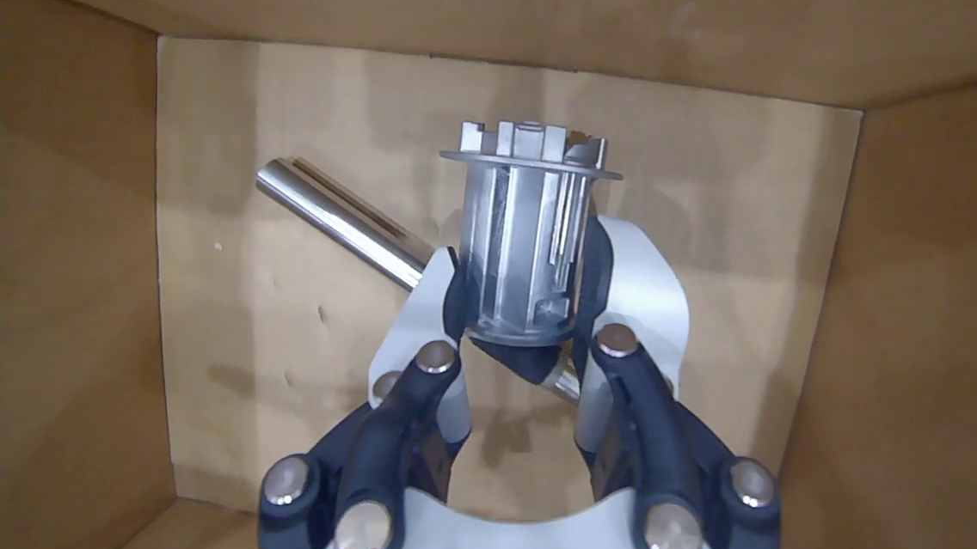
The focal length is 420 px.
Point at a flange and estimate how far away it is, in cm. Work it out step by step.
Location: (524, 209)
Edge pixels: (531, 123), (531, 345)
Size in pixels = 345 - 123 = 222 px
True size ≈ 5.7 cm
Depth = focal length · true size / size in pixels = 420 · 5.7 / 222 = 10.8 cm
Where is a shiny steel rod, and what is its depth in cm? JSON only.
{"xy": [337, 209], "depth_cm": 15.7}
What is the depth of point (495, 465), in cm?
18.4
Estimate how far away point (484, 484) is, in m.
0.186
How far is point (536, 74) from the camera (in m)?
0.159
